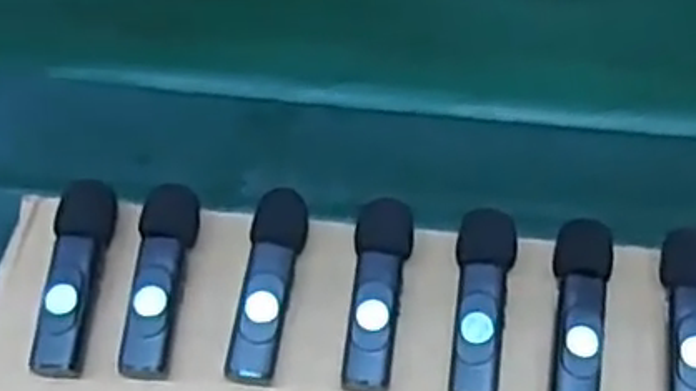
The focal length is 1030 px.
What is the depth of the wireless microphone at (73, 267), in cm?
34.0
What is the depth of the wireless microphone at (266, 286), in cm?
34.0
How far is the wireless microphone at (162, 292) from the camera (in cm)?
34.1
